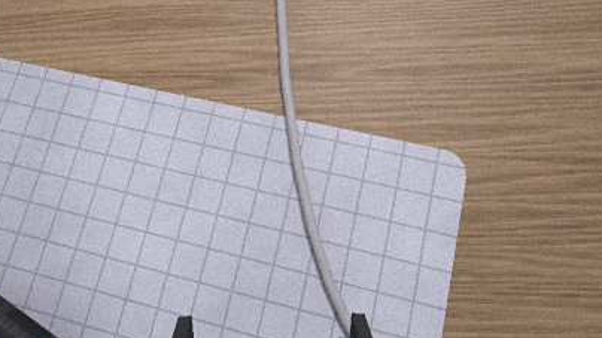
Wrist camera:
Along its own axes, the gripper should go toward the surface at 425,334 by 6.0 centimeters right and 1.3 centimeters down.
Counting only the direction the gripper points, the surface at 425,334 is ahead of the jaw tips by 0.9 centimeters.
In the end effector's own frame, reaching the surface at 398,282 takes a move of 5.1 centimeters right, 0.4 centimeters up and 2.0 centimeters forward.
